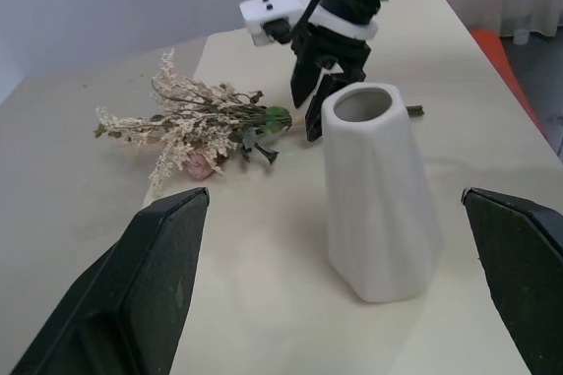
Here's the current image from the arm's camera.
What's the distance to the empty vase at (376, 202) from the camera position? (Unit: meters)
0.232

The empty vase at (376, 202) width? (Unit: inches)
2.7

